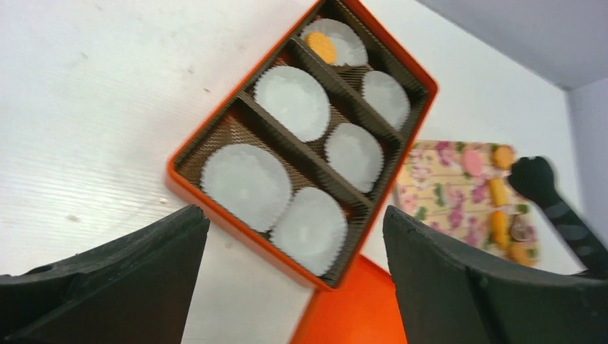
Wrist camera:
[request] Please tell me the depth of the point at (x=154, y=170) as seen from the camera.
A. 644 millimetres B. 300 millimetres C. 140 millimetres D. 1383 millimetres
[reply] B. 300 millimetres
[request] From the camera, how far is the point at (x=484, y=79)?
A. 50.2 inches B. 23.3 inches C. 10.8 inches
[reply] B. 23.3 inches
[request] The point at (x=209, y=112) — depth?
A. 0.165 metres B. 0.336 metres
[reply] B. 0.336 metres
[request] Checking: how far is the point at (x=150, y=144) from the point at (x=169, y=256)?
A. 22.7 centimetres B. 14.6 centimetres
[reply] A. 22.7 centimetres
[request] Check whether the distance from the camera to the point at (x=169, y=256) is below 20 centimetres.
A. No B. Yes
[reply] B. Yes
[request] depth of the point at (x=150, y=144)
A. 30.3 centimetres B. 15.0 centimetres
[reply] A. 30.3 centimetres
